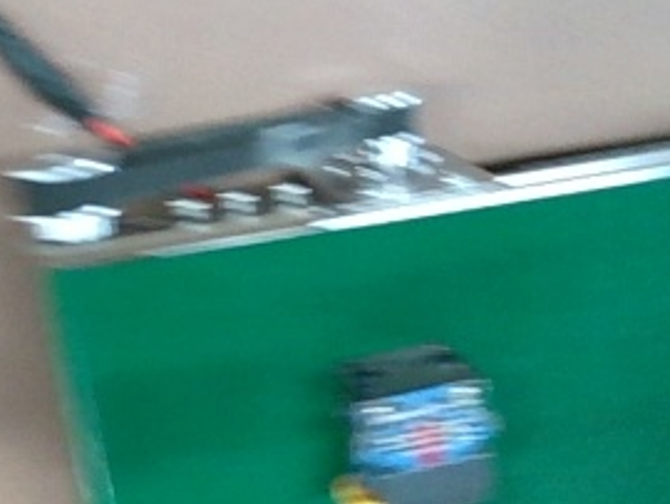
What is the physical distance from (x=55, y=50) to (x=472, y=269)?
14.9 cm

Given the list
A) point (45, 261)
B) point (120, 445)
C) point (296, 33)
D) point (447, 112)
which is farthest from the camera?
point (447, 112)

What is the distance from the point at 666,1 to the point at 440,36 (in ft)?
0.273

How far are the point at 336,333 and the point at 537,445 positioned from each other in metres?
0.076

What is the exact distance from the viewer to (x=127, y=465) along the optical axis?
28.0 cm

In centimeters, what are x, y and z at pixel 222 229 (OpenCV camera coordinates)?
(-3.2, -0.6, 26.6)

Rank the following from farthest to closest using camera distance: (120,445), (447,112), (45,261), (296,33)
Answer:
(447,112)
(296,33)
(120,445)
(45,261)

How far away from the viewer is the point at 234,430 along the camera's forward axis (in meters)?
0.284

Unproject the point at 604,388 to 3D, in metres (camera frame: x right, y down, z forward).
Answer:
(0.081, 0.041, 0.309)

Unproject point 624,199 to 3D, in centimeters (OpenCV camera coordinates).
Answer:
(8.2, -1.5, 29.1)

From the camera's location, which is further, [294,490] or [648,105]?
[648,105]

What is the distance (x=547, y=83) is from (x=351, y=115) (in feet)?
0.300

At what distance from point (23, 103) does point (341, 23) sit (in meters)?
0.110

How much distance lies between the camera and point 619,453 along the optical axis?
12.48 inches

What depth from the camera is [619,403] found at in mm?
312

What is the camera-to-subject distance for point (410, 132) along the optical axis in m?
0.307

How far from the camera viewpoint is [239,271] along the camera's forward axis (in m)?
0.269

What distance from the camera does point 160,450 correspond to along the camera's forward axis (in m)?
0.281

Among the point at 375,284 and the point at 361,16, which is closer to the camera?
the point at 375,284

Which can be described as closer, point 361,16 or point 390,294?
point 390,294

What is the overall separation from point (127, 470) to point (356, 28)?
6.41 inches

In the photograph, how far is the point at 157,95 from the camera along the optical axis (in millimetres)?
317

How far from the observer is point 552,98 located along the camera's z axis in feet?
1.162
